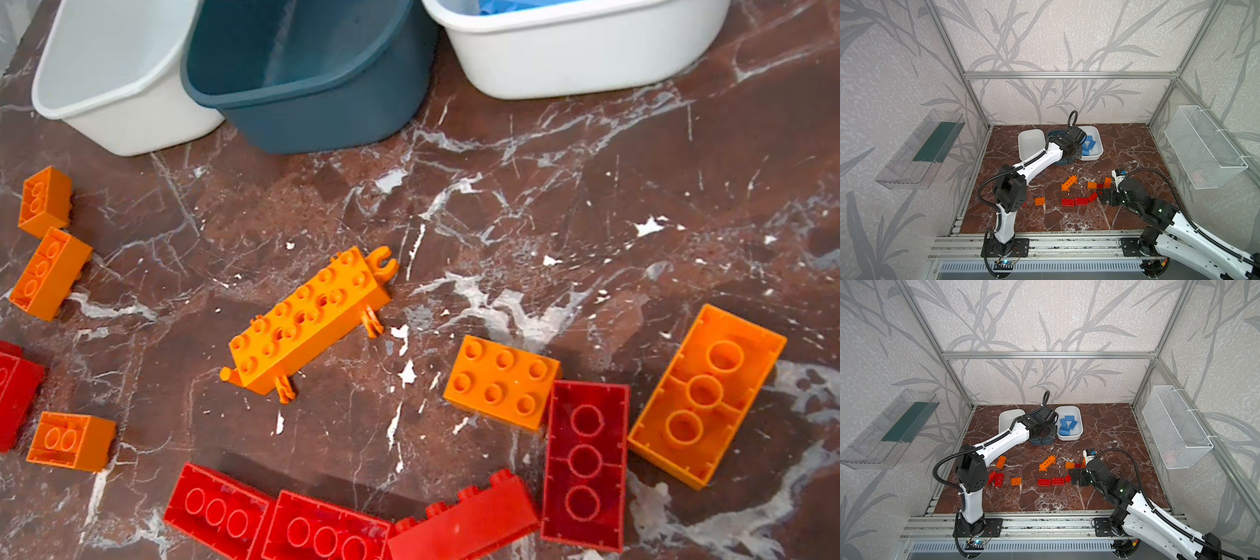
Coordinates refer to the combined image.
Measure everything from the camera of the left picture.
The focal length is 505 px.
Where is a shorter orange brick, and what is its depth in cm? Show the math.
Pixel: (499, 381)
Endpoints: (453, 365), (548, 396)
Size in pixels = sqrt((548 - 453)^2 + (396 - 365)^2) = 100 px
Physical size: about 4.7 cm
Depth = focal length * physical size / size in pixels = 505 * 4.7 / 100 = 23.7 cm
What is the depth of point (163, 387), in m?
0.34
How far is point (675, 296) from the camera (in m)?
0.24
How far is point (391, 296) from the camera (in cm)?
29.5
